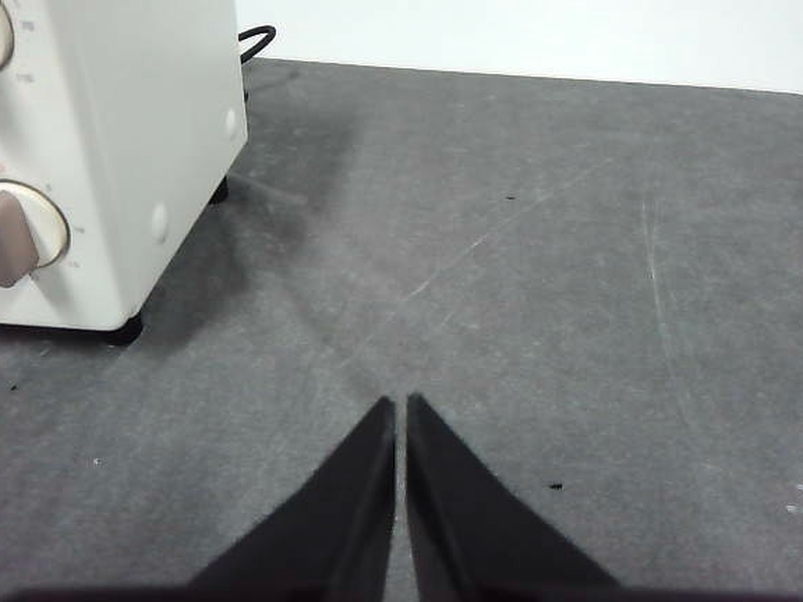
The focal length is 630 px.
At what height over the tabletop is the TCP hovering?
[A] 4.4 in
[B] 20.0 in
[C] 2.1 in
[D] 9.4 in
A
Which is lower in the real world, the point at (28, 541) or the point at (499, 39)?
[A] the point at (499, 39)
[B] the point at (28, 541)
B
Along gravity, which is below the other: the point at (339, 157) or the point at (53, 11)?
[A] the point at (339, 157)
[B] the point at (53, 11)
A
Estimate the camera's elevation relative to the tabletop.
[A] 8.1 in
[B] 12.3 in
A
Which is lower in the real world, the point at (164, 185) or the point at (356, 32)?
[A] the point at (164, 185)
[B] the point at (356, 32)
B
